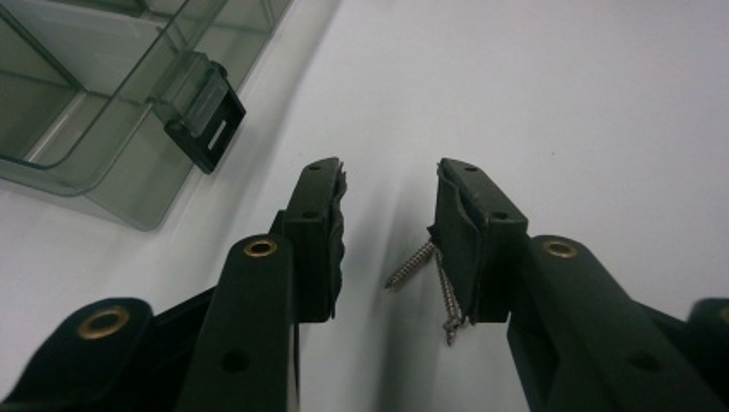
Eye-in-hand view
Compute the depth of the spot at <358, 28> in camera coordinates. 16.0 cm
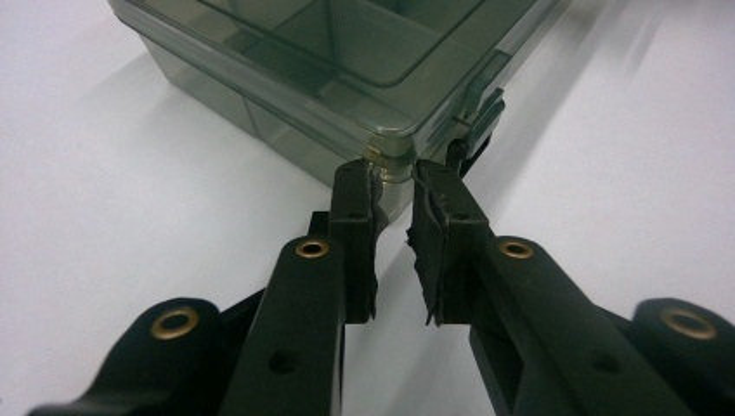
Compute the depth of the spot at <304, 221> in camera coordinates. 13.4 cm
